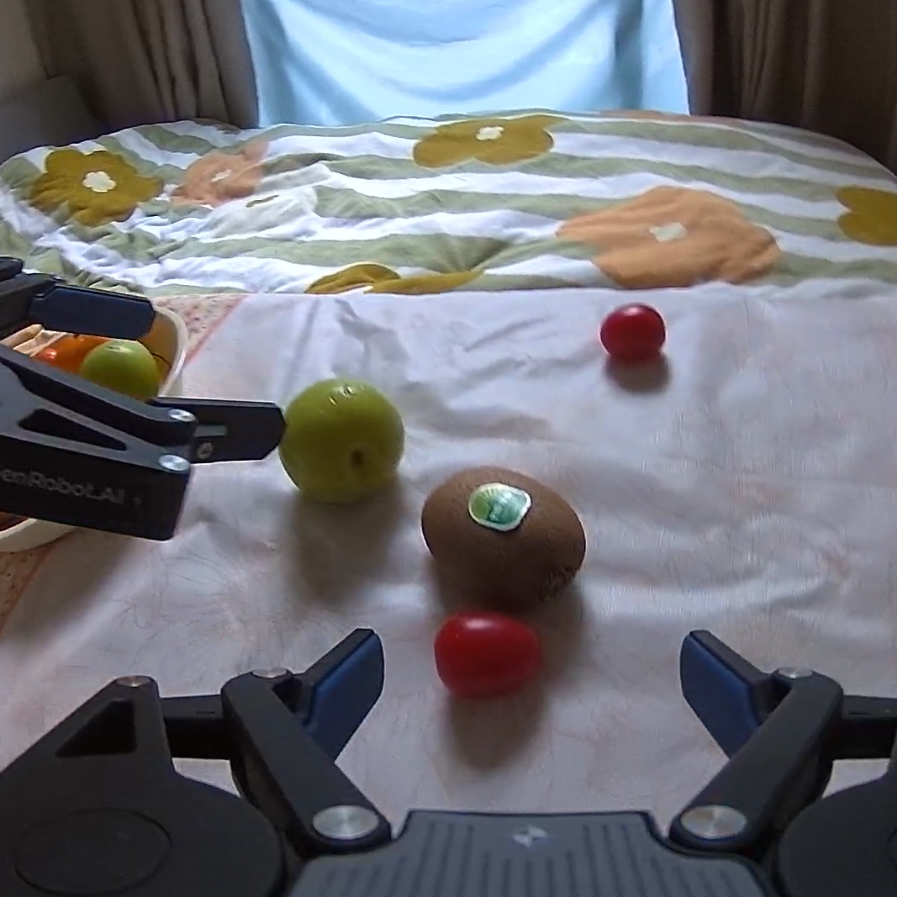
In reality, the red tomato is 3.5 cm wide.
In this image, the depth of the cream bowl is roughly 31.7 cm.
The actual distance between the red tomato at (488,653) and the green fruit at (119,367) is close to 25.8 cm.
Comparing the brown kiwi with the flowered striped quilt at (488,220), the object at greater depth is the flowered striped quilt.
